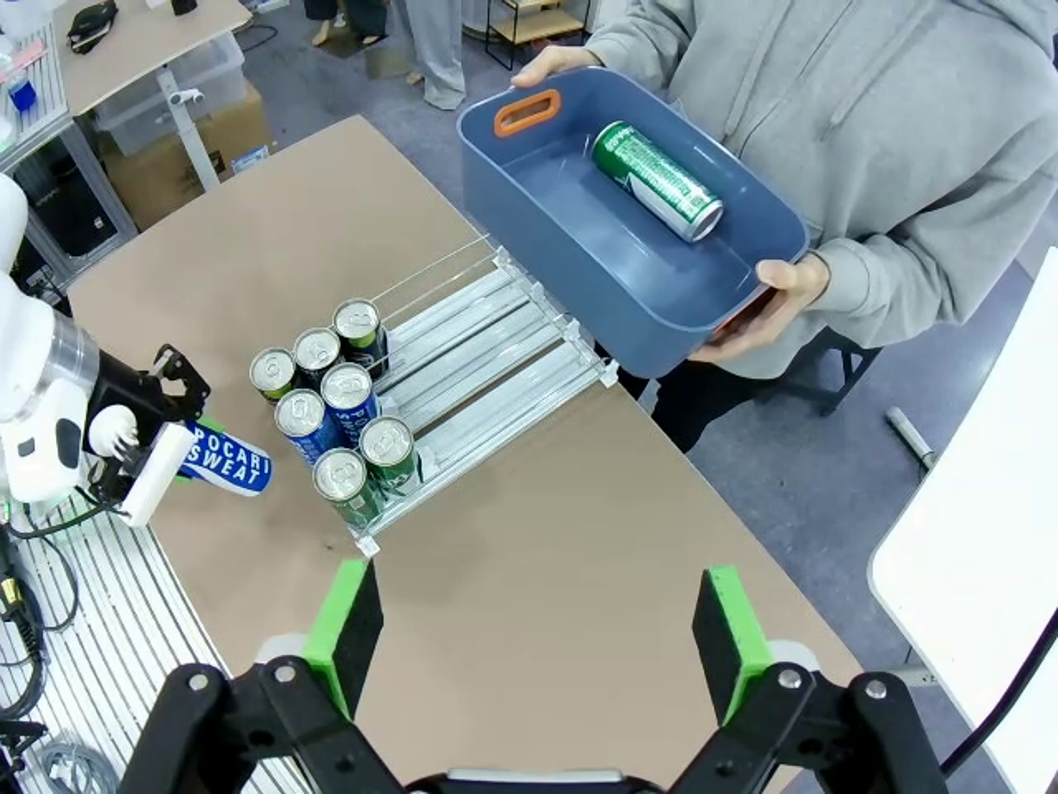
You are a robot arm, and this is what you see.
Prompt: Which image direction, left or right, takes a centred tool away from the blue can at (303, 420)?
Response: right

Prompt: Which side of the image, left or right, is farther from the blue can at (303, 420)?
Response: right

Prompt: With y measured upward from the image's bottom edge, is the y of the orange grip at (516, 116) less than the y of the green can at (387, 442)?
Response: no

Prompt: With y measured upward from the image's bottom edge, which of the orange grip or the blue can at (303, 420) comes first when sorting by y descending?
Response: the orange grip

